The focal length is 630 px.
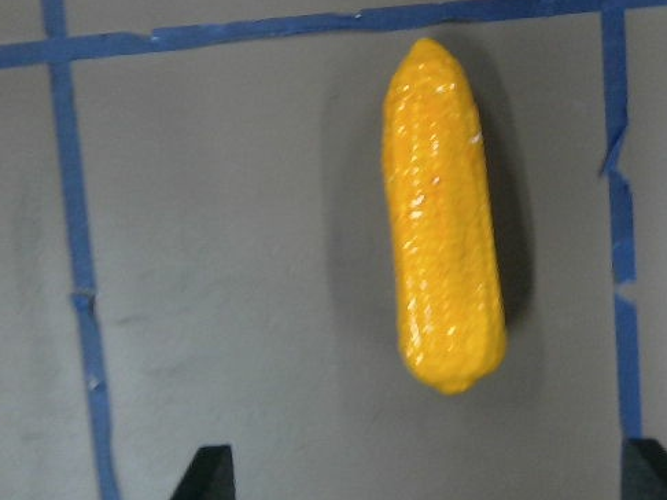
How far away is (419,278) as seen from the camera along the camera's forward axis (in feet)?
0.782

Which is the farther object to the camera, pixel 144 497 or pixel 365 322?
pixel 144 497

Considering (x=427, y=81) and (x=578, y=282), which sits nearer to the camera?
(x=427, y=81)

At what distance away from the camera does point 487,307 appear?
0.778 feet

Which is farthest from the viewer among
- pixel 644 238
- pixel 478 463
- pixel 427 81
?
pixel 478 463

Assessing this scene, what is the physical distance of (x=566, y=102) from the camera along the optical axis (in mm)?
260

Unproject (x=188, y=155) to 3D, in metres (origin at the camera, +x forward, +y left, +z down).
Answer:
(0.279, 0.063, -0.041)

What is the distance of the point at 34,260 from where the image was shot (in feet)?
0.959

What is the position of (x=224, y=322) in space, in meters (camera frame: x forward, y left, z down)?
(0.288, 0.048, 0.032)

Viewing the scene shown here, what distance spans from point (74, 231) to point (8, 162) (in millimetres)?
41

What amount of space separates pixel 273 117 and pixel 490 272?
0.372ft

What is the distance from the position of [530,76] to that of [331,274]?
12.0 centimetres

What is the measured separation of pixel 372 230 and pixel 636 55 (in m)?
0.133

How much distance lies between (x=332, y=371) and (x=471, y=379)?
0.221ft

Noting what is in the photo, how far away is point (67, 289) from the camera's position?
293 mm

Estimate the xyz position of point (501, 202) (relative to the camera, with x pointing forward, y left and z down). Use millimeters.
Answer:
(268, -72, -20)

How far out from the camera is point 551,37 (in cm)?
25.7

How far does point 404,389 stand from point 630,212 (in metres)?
0.126

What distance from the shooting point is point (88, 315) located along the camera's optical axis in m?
0.294

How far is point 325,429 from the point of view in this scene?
0.953 ft

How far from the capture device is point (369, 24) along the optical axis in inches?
10.37

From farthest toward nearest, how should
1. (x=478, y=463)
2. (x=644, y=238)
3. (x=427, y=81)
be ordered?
1. (x=478, y=463)
2. (x=644, y=238)
3. (x=427, y=81)

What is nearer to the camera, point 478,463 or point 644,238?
point 644,238
